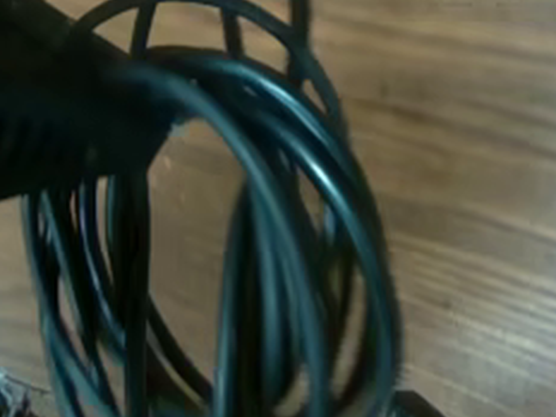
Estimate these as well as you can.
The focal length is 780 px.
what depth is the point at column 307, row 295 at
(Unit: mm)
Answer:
137mm.
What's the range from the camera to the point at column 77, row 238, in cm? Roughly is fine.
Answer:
17cm.
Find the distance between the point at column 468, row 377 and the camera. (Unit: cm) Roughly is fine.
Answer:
28cm.
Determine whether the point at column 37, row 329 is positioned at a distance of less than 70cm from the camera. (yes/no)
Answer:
Yes.
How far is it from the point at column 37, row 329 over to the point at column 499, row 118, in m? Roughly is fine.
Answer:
0.25m.
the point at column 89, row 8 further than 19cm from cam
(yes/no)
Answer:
Yes.
